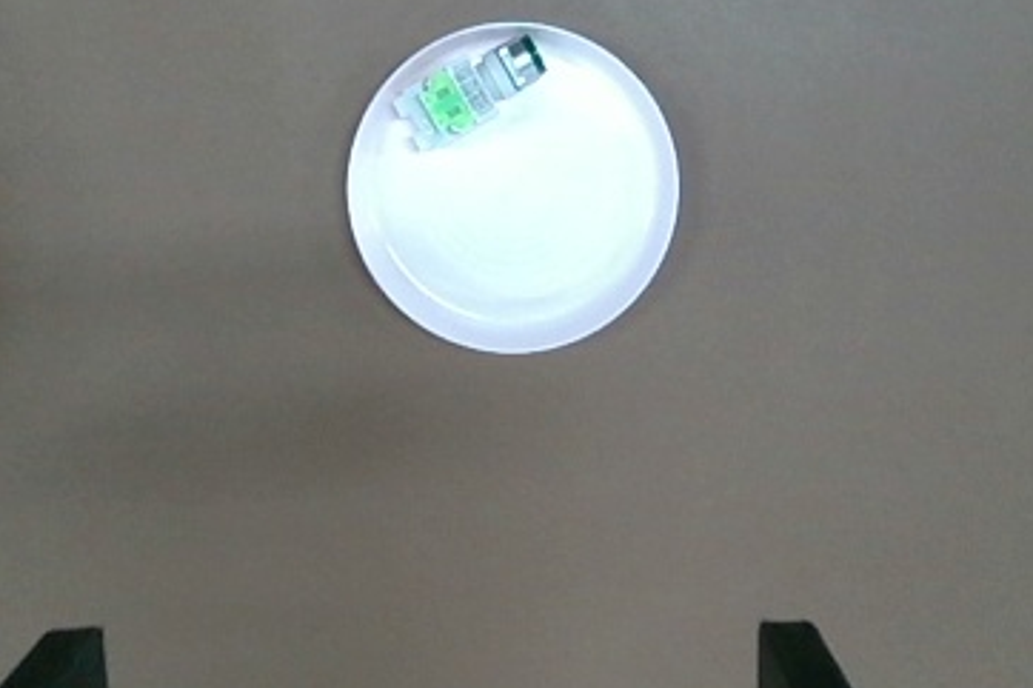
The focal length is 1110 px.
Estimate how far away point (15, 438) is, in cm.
65.0
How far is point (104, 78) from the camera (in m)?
0.623
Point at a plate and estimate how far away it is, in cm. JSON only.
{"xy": [515, 238], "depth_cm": 63.3}
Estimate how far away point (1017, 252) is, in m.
0.637
